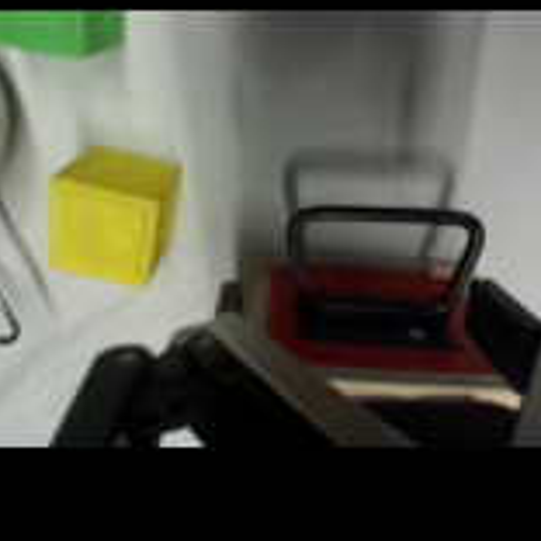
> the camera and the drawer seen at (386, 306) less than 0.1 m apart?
No.
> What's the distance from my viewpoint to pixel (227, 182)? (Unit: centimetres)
Around 26.3 cm.
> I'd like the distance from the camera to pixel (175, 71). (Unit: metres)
Around 0.228 m.
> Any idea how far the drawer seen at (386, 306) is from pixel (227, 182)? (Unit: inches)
Around 4.9 in.
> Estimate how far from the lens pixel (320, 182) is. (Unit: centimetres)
Around 26.1 cm.
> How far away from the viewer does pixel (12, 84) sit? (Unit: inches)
Around 9.3 in.
